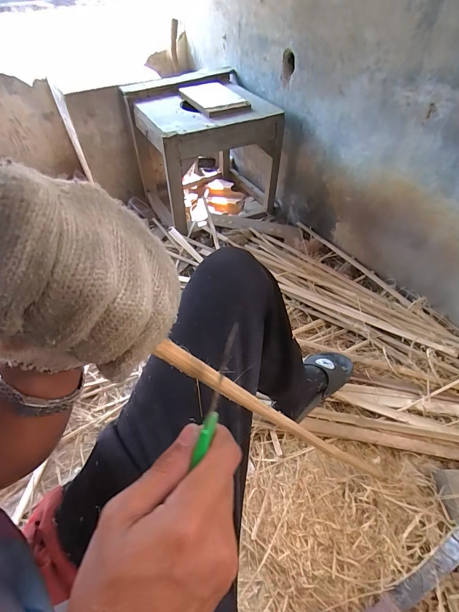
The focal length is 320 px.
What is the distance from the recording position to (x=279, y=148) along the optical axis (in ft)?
3.50

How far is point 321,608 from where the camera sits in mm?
535

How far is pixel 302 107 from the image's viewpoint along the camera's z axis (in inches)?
39.65

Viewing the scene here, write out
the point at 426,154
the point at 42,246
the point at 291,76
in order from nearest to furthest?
the point at 42,246 < the point at 426,154 < the point at 291,76

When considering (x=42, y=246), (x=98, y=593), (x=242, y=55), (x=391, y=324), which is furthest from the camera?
(x=242, y=55)

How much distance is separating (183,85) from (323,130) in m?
0.61

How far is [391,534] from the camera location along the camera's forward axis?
0.57m

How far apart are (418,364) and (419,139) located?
0.55m

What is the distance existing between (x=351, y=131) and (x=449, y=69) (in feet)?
0.91

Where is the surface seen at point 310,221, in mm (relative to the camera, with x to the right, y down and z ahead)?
(313, -330, 1228)

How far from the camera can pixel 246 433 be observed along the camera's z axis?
338 millimetres

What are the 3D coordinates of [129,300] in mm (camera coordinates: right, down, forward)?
(-40, -2, 128)

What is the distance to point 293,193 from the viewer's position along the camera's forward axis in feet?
4.14

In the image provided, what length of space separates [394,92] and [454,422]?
78.6 cm

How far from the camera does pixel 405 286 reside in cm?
96.8

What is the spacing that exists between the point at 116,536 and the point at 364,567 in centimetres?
59.7

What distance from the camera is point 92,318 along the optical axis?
0.12m

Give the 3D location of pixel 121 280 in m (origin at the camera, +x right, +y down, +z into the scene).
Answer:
(-0.044, -0.010, 0.128)

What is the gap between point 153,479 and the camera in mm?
181

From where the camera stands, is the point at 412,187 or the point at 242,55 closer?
the point at 412,187

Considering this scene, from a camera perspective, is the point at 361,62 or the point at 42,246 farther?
the point at 361,62

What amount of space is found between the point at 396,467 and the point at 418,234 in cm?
60.0

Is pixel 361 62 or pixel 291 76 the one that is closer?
pixel 361 62
